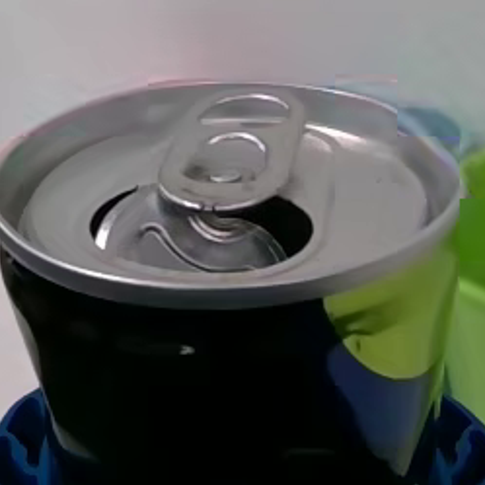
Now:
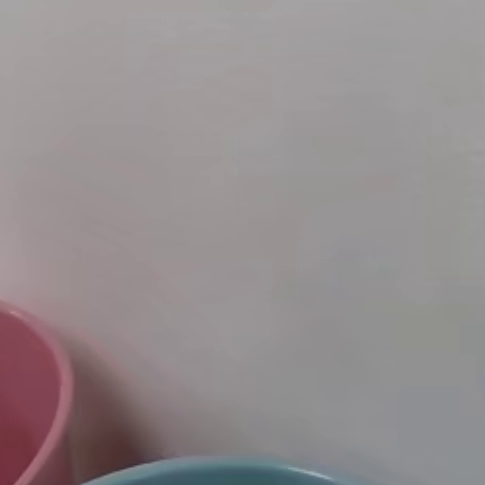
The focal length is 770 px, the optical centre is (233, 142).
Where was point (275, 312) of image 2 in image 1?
[329, 32]
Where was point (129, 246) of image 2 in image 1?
[254, 29]
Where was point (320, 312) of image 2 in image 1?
[349, 21]
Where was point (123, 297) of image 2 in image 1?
[255, 63]
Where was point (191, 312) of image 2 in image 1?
[291, 54]
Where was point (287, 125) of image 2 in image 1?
out of view
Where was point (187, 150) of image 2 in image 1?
out of view
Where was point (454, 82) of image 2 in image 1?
out of view
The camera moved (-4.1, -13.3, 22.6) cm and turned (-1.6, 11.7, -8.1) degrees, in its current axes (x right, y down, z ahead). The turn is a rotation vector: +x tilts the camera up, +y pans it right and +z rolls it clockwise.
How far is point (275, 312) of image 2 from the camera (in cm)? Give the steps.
In image 1: (329, 32)
Lens distortion: small
Without the rotation = (329, 32) rotated by (1.6, -11.7, 8.1) degrees = (188, 14)
Parallax in y = 14 − 312 = -298 px
Pixels from centre = 14 − 142 = -128 px
Depth = (focal length × move down − pixels from centre × move ahead) ÷ parallax = (770 × (-13.3) − (-128) × 22.6) ÷ (-298) = (-10241 − (-2892.8)) ÷ (-298) = -7348.2 ÷ (-298) = 24.7 cm
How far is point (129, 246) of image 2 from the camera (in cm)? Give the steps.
In image 1: (254, 29)
Lens distortion: small
Without the rotation = (254, 29) rotated by (1.6, -11.7, 8.1) degrees = (113, -2)
Parallax in y = -2 − 246 = -248 px
Pixels from centre = -2 − 142 = -144 px
Depth = (focal length × move down − pixels from centre × move ahead) ÷ parallax = (770 × (-13.3) − (-144) × 22.6) ÷ (-248) = (-10241 − (-3254.4)) ÷ (-248) = -6986.6 ÷ (-248) = 28.2 cm
